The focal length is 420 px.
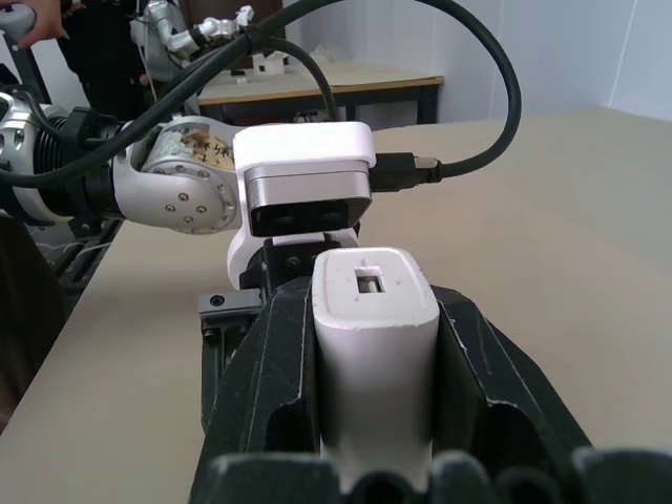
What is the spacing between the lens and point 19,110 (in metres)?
0.221

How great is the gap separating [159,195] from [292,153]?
126 millimetres

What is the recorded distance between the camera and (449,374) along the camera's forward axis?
68 millimetres

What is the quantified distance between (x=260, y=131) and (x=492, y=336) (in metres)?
0.093

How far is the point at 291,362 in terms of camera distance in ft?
0.204

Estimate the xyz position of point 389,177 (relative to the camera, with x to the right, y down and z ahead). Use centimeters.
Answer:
(2.3, -2.8, 16.2)

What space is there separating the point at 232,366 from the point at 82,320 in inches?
10.53

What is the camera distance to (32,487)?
173 mm

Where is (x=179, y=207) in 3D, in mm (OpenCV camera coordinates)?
(-83, -23, 228)

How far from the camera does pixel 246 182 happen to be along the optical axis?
131 millimetres

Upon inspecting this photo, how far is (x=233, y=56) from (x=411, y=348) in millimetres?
131

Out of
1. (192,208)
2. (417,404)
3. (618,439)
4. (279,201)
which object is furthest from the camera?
(192,208)

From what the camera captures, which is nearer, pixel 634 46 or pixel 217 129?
pixel 217 129

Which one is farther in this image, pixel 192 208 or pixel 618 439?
pixel 192 208

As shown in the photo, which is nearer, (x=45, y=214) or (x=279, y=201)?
(x=279, y=201)

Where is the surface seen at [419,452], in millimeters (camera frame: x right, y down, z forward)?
(17, 38, 77)

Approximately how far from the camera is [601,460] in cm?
5.1

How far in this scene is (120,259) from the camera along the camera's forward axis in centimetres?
35.5

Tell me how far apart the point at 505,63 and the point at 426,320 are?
0.159m

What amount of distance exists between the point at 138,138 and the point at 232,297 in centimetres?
6.9

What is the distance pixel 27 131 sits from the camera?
8.56 inches

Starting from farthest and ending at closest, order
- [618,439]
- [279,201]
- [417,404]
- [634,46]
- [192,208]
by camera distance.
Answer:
[634,46]
[192,208]
[618,439]
[279,201]
[417,404]

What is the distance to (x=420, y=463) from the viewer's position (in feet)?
0.254
